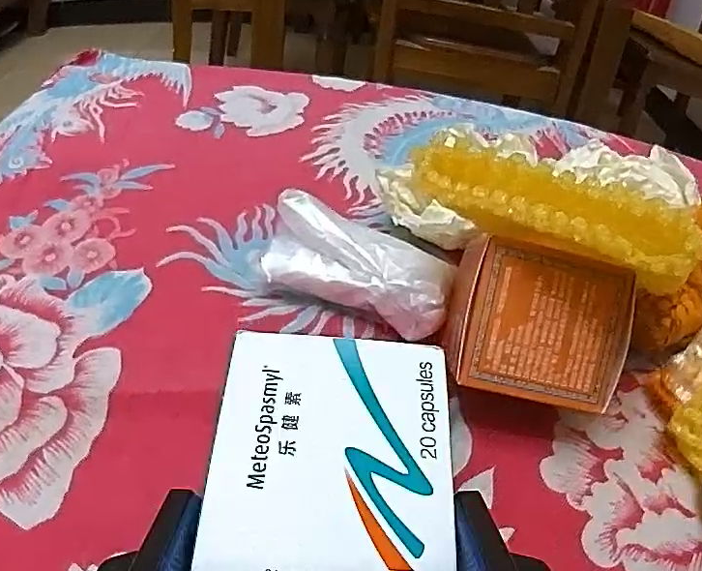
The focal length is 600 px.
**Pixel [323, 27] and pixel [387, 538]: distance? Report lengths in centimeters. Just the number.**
136.9

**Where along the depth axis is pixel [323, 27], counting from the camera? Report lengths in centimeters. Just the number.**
130.7

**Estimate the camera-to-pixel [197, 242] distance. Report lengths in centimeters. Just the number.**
24.9

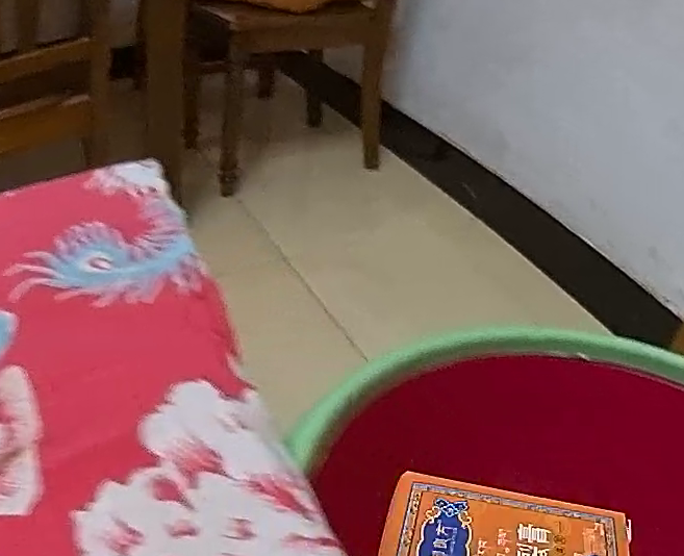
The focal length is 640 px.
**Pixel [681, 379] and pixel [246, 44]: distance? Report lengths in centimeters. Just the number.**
124.9

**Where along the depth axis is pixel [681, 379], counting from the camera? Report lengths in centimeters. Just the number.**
28.1

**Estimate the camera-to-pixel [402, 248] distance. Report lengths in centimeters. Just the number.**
139.3

